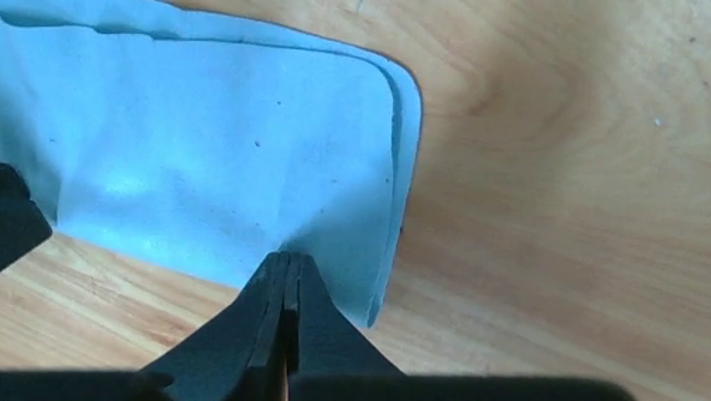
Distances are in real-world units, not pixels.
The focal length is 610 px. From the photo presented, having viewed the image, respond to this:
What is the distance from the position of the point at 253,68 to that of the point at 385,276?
0.056 meters

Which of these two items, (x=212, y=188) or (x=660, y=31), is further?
(x=212, y=188)

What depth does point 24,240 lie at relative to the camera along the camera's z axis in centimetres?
15.2

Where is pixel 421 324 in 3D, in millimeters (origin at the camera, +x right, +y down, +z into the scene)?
(16, 30, 149)

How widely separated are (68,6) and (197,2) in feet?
0.111

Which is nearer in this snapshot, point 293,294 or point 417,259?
point 293,294

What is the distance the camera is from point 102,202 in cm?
15.6

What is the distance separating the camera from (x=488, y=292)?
14.0 cm

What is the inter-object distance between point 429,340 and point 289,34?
0.264 ft

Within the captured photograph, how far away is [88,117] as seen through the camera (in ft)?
0.485

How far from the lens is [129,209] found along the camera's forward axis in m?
0.155

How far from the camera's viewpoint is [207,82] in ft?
0.438

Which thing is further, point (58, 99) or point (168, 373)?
point (58, 99)

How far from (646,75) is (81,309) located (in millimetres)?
168

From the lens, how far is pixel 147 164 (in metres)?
0.148

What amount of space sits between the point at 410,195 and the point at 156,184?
64 millimetres

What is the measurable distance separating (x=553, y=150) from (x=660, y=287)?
37mm

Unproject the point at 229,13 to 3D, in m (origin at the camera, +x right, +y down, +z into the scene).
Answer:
(-0.027, -0.039, 0.125)

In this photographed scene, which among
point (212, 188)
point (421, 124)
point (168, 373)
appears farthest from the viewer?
point (212, 188)

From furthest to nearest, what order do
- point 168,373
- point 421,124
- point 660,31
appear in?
point 421,124
point 660,31
point 168,373

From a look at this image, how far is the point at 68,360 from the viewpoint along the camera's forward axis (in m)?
0.203

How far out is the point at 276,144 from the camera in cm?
13.6

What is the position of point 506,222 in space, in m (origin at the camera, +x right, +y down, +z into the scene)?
(0.031, 0.005, 0.130)
